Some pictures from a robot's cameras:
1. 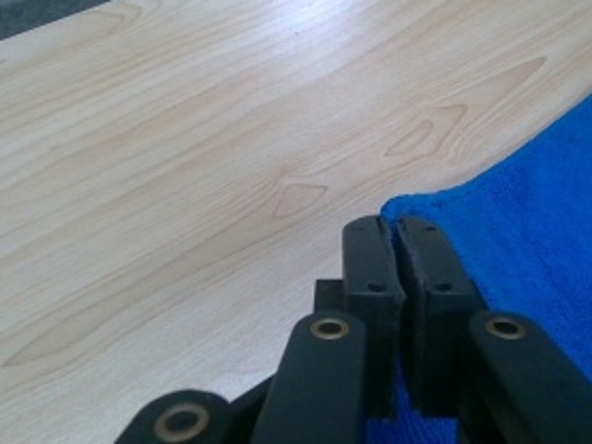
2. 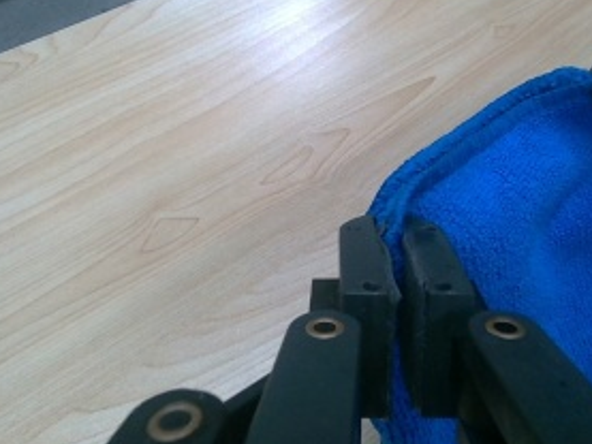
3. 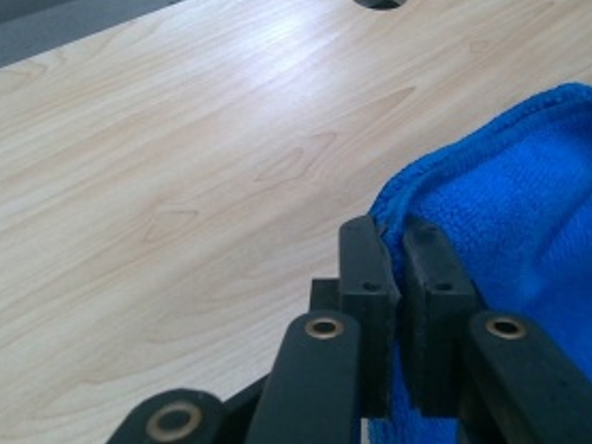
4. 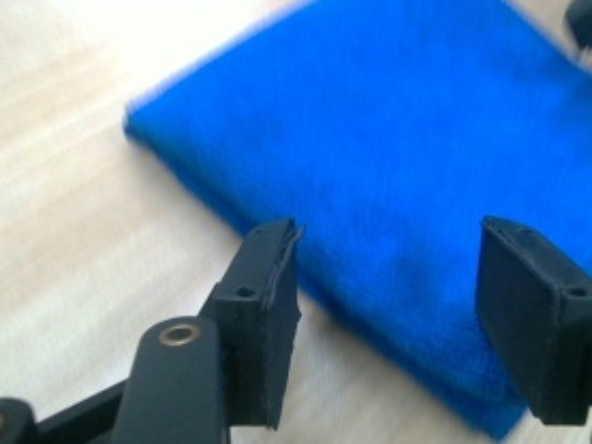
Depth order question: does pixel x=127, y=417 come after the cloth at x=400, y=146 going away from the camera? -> nope
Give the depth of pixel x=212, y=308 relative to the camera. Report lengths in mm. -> around 74 millimetres
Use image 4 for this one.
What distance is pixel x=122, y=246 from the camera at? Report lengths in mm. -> around 145 millimetres
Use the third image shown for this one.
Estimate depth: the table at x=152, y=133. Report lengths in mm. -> around 298 millimetres
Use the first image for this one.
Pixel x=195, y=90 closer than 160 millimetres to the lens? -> nope
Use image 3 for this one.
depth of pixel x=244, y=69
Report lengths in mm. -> around 332 millimetres
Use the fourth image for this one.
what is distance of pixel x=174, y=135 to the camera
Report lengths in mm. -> around 144 millimetres
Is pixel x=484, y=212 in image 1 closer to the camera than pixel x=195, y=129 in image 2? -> yep
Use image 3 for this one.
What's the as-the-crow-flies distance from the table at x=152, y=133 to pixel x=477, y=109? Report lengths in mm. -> around 212 millimetres
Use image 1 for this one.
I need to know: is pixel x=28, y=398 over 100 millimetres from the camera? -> yep
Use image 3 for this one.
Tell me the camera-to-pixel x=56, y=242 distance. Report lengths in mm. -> around 255 millimetres
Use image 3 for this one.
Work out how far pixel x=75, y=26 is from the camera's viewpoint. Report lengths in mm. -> around 1361 millimetres
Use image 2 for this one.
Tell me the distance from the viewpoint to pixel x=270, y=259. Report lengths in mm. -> around 228 millimetres
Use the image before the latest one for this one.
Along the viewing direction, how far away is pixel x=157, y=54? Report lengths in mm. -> around 343 millimetres
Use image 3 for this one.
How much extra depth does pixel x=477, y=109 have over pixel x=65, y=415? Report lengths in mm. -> around 99 millimetres
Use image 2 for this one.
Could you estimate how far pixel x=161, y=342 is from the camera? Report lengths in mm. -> around 209 millimetres
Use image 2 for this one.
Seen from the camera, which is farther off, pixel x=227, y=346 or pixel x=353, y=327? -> pixel x=227, y=346
